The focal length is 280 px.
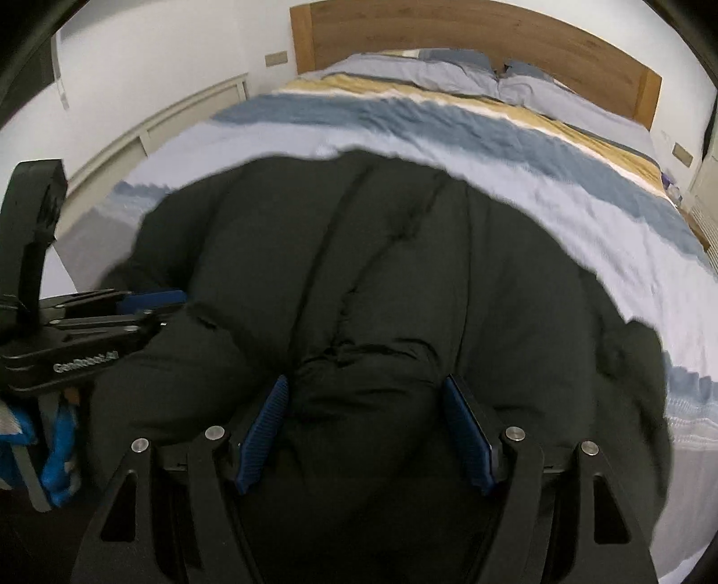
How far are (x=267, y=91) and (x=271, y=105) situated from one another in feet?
3.463

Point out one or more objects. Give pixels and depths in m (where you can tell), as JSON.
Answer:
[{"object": "wooden headboard", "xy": [493, 35]}, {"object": "low white cabinet", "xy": [179, 117], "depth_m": 1.011}]

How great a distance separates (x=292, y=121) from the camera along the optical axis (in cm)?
54.8

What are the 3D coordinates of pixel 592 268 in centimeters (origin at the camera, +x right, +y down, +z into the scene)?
(26.8, -4.5, 24.1)

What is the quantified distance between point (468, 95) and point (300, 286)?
1.006 meters

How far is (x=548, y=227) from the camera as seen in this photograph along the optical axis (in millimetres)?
281

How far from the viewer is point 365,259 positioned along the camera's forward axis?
129 millimetres

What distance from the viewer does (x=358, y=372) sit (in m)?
0.103

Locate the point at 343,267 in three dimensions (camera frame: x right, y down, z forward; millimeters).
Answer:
(-10, -18, 126)

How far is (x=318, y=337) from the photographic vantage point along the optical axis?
0.115m

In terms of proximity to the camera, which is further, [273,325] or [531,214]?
[531,214]

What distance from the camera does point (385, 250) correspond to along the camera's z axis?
0.129 meters

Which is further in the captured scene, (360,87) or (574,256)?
(360,87)

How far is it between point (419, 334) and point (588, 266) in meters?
0.284

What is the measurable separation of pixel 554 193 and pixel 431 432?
0.425 metres

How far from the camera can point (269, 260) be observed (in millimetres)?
127

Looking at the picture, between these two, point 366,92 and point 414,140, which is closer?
point 414,140

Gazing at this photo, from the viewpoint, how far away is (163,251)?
159 millimetres
